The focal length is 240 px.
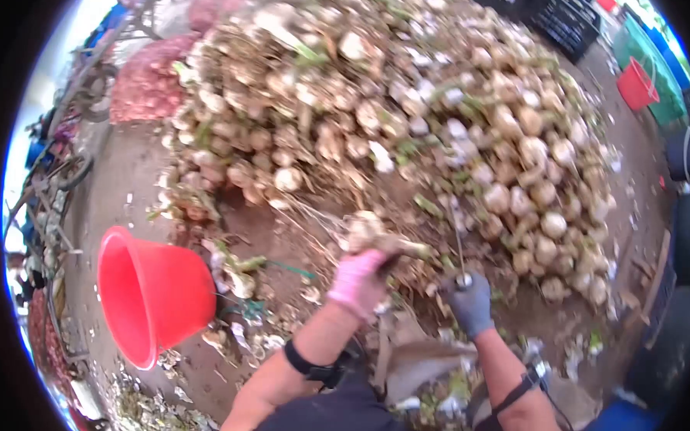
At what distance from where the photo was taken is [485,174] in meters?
0.429

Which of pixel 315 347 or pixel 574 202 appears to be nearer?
pixel 315 347

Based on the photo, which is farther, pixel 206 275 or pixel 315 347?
pixel 206 275

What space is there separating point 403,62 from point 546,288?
0.661 metres

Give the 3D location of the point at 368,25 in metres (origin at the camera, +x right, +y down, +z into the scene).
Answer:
(0.041, -0.422, 0.398)

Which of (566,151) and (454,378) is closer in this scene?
(566,151)

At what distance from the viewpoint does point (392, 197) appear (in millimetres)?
489

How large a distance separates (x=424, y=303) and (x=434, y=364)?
14.4cm

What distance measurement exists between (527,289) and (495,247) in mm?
146

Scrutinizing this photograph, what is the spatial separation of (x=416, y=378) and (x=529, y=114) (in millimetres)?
596

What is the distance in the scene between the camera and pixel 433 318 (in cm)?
42.8

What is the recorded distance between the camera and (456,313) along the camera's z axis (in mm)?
325

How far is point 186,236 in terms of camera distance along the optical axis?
23.38 inches

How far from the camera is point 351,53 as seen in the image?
1.249 ft

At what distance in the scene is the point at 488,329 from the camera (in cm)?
29.3

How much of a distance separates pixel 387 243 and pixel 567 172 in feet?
1.318

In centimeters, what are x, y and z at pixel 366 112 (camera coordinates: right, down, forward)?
(4.0, -20.5, 43.6)

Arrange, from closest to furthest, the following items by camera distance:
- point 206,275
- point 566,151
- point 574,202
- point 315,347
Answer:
point 315,347 < point 566,151 < point 574,202 < point 206,275

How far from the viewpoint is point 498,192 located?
40.0cm

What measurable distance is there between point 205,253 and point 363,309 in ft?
1.559

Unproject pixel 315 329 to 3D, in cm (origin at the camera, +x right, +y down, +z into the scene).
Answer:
(-3.8, 14.1, 27.0)

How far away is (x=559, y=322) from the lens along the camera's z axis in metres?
0.370

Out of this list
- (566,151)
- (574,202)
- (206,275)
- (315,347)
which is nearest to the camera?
(315,347)
